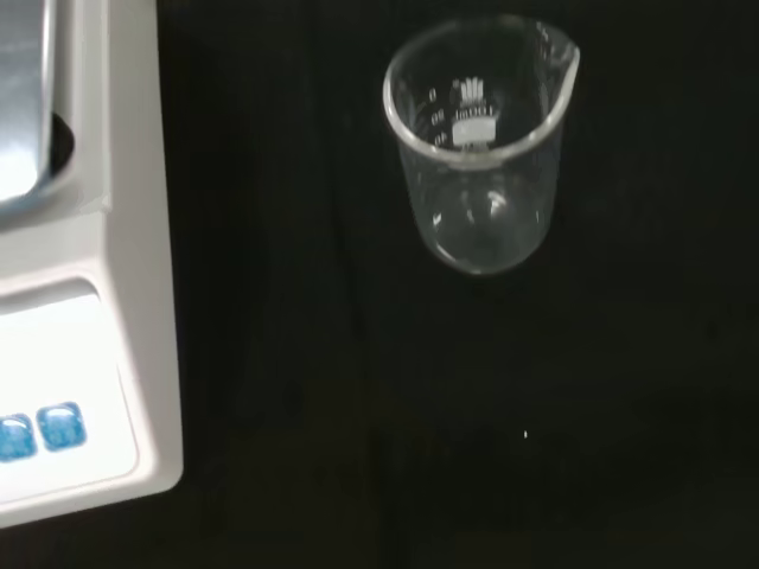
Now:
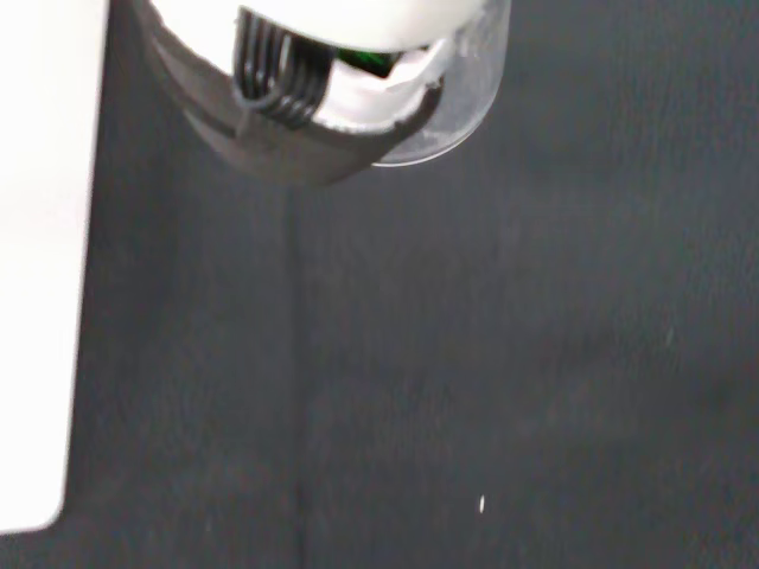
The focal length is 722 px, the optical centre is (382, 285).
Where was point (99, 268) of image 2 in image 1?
[183, 284]
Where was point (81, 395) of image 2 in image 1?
[185, 389]
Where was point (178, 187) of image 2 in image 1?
[239, 209]
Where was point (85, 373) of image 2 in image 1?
[187, 371]
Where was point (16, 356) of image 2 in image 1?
[140, 361]
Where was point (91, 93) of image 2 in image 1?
[158, 137]
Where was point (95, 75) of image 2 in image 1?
[158, 121]
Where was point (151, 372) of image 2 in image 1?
[240, 365]
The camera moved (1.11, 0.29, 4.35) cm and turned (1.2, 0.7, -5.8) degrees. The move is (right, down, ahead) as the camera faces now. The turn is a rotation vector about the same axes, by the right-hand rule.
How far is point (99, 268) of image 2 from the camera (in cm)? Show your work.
Match in image 1: (183, 284)
Lens distortion: small
Corrected for the turn = (183, 284) rotated by (-1.2, -0.7, 5.8) degrees = (174, 278)
Shift in x = 174 - 99 = 75 px
Pixels from centre = 174 - 382 = -208 px
Depth = (focal length * move right - pixels from centre * move ahead) / shift = (722 * 1.11 - (-208) * 4.35) / 75 = (801.42 - (-904.8)) / 75 = 1706.22 / 75 = 22.7 cm
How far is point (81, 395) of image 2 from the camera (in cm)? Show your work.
Match in image 1: (185, 389)
Lens distortion: small
Corrected for the turn = (185, 389) rotated by (-1.2, -0.7, 5.8) degrees = (165, 384)
Shift in x = 165 - 81 = 84 px
Pixels from centre = 165 - 382 = -217 px
Depth = (focal length * move right - pixels from centre * move ahead) / shift = (722 * 1.11 - (-217) * 4.35) / 84 = (801.42 - (-943.95)) / 84 = 1745.37 / 84 = 20.8 cm
